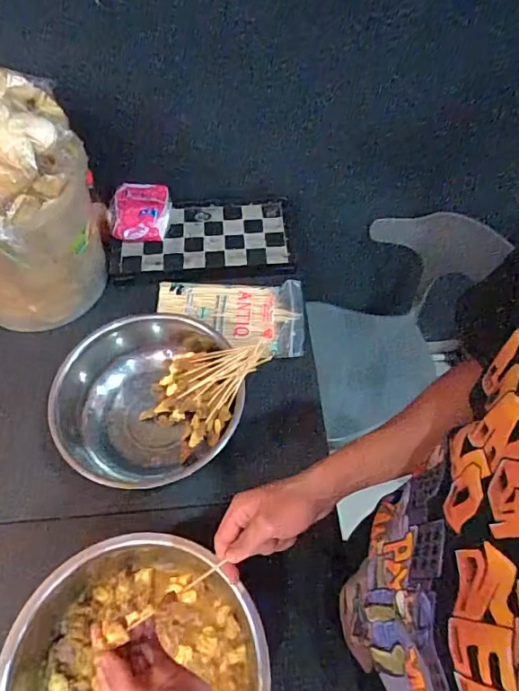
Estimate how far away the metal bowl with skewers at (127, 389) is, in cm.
79.2
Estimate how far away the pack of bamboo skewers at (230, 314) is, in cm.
89.7
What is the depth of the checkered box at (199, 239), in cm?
98.1
